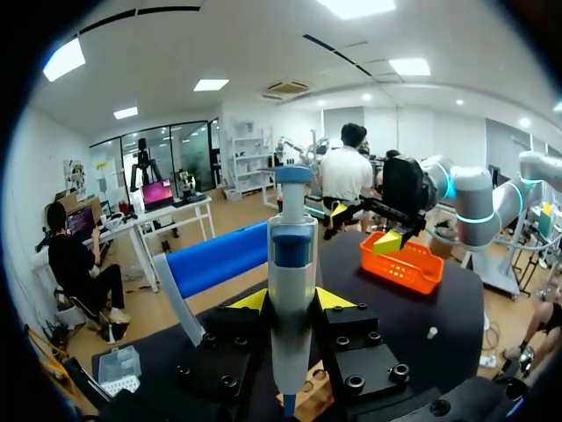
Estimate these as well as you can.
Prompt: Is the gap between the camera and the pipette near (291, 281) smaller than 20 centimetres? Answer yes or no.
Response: Yes

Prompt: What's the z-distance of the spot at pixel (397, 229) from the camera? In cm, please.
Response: Around 21.8 centimetres

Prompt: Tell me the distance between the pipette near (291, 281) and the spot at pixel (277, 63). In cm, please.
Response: Around 330.2 centimetres

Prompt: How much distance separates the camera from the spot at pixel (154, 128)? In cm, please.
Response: Around 379.2 centimetres

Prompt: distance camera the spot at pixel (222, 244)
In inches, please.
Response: Around 10.7 inches

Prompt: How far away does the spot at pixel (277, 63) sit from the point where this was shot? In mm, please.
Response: Around 2200 millimetres

